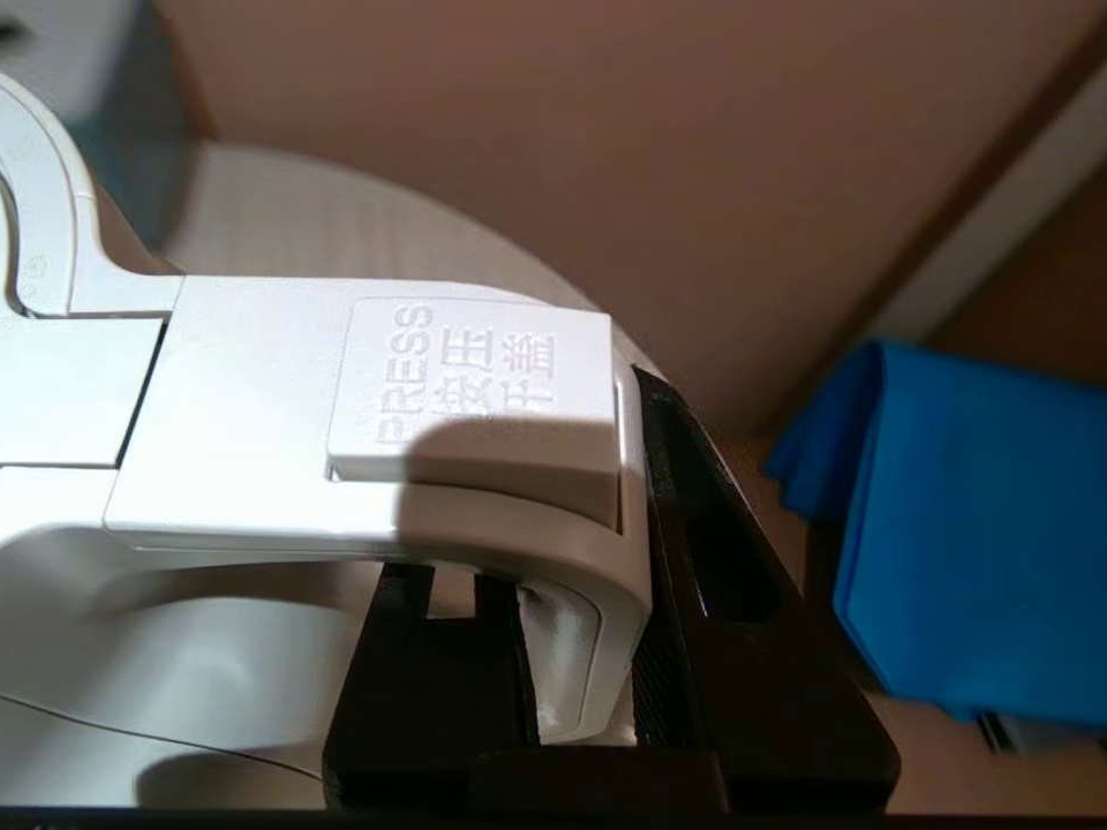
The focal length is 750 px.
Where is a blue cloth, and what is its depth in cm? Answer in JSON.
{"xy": [1032, 532], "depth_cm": 50.2}
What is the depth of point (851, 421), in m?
0.549
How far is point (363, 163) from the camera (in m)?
0.433
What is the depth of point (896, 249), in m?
0.527
